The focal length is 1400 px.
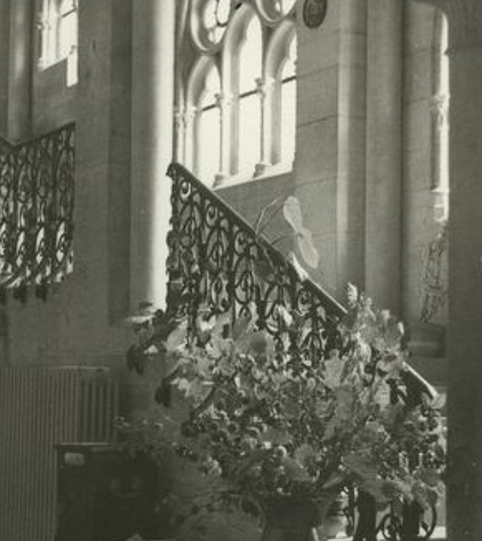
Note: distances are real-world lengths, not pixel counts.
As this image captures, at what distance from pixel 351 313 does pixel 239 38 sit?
6910mm

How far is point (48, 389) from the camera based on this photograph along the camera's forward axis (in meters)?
7.73

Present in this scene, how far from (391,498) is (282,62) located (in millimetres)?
6740

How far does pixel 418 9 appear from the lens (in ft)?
30.9

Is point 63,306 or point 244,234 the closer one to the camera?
point 244,234

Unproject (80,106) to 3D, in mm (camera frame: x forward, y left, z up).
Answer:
(8259, 947, 965)

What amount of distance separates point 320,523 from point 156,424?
3.07 ft

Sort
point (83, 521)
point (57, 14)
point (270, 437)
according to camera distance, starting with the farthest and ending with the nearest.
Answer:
point (57, 14)
point (83, 521)
point (270, 437)

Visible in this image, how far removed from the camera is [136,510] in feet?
22.2

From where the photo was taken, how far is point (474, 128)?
17.6 feet

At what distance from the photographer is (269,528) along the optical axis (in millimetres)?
5232

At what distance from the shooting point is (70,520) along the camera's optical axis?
6759 mm

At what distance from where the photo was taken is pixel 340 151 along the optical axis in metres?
9.54

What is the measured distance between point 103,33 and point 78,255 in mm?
1279

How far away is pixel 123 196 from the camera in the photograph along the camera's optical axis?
787 centimetres

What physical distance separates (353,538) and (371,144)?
13.9 ft

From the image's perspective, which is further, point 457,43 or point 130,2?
point 130,2

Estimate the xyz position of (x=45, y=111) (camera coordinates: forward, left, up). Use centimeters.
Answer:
(1464, 204, 166)

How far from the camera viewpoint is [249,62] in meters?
11.9

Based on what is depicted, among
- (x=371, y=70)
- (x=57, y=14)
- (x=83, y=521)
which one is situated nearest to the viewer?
(x=83, y=521)

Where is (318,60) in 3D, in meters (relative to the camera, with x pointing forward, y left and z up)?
(9.82, -0.54, 1.46)

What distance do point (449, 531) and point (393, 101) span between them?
472cm
